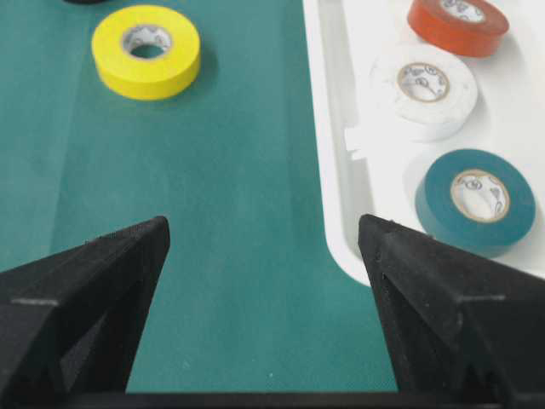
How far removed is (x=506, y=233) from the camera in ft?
1.092

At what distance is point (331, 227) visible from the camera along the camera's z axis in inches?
11.81

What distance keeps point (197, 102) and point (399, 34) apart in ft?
0.571

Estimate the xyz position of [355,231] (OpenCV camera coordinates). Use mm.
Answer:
(54, 10, 345)

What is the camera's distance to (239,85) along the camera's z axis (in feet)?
1.295

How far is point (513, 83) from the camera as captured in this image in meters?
0.422

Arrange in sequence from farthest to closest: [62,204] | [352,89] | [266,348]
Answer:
[352,89] > [62,204] > [266,348]

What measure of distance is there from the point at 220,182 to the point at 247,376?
0.403ft

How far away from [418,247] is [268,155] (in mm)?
255

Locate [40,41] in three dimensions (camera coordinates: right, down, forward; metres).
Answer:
(-0.165, -0.125, 0.398)

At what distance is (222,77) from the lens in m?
0.397

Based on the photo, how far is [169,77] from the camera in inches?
14.57

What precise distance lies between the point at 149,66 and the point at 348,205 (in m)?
0.163

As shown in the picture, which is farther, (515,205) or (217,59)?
(217,59)

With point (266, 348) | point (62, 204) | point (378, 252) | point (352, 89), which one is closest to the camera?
point (378, 252)

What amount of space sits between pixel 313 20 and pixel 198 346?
22.8 cm

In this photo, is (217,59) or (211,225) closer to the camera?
(211,225)

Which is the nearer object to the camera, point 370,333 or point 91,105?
point 370,333

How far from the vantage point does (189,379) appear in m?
0.293

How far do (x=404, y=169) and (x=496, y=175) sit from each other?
5.8cm

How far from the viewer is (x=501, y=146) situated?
391 millimetres

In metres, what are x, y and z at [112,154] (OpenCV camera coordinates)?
(-0.100, -0.039, 0.356)

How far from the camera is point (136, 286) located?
13.4 cm
